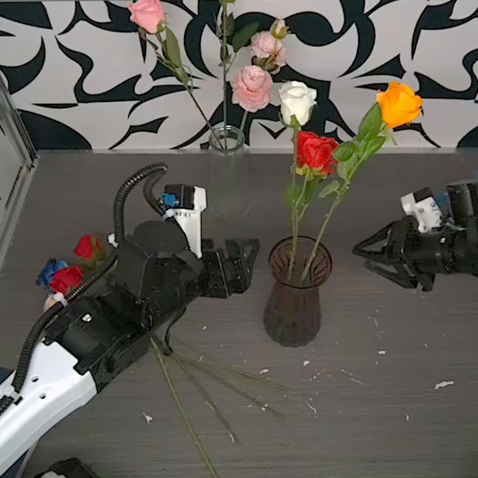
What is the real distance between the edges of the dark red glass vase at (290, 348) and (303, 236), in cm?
22.8
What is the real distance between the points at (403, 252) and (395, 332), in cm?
31.7
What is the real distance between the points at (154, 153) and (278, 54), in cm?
44.8
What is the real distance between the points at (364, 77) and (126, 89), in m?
0.53
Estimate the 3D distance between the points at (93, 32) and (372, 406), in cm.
86.4
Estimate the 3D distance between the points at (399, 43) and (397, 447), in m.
0.77
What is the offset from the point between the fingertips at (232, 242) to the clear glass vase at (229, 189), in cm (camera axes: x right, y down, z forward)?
-1.9, -8.6, 32.1
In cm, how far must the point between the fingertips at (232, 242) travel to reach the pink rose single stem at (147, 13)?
40.9
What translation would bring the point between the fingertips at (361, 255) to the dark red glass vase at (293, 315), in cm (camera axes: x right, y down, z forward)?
-9.4, 12.1, 14.5
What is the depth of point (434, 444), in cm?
82.7
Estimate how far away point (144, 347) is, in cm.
55.3
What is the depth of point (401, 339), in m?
0.94
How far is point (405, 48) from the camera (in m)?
1.09
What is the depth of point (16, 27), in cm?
103.7
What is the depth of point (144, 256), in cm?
51.7
